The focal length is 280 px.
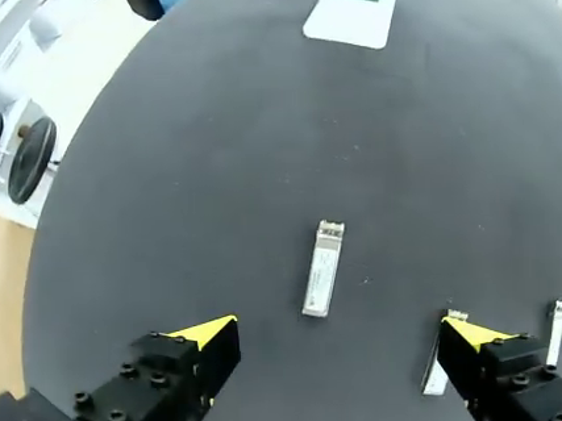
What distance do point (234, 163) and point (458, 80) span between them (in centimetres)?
20.9

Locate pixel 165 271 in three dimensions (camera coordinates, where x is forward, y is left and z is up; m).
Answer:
(0.177, 0.081, -0.040)

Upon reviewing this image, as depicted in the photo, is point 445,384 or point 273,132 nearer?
point 445,384

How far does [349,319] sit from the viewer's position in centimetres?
14.8

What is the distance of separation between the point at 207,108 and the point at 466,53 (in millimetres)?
261

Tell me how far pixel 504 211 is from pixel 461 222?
0.042 metres

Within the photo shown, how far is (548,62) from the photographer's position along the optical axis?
0.632ft

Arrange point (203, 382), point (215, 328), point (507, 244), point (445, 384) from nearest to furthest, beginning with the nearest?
1. point (203, 382)
2. point (215, 328)
3. point (445, 384)
4. point (507, 244)

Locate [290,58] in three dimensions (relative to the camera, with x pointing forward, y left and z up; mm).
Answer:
(225, -3, 137)

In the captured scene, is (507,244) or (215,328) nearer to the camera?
(215,328)

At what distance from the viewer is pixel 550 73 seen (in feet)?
0.614

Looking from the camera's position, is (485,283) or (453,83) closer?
(485,283)

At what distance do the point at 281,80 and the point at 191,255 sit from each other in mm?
154

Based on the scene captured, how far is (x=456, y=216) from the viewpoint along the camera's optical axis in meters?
0.158

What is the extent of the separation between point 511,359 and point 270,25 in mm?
319

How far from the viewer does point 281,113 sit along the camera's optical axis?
0.668 feet

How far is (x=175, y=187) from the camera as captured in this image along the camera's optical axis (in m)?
0.196

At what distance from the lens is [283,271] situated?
16.4 cm

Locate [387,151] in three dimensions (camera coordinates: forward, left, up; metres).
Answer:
(0.180, -0.073, 0.042)

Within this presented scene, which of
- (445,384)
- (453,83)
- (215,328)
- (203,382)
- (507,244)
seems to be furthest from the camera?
(453,83)

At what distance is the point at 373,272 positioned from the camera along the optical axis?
155 mm

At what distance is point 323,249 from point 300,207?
0.104 feet

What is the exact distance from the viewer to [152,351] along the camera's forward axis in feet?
0.222
